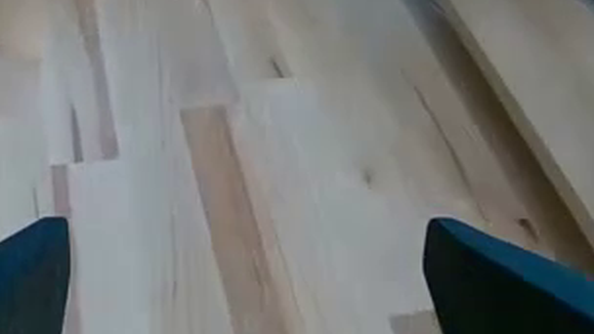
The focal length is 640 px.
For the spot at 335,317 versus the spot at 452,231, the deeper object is the spot at 335,317.
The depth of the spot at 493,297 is 4 in.
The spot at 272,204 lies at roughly 15 in from the camera.
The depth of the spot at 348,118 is 18 in.
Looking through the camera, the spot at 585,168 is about 16 in away.
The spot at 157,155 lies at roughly 15 in from the camera.
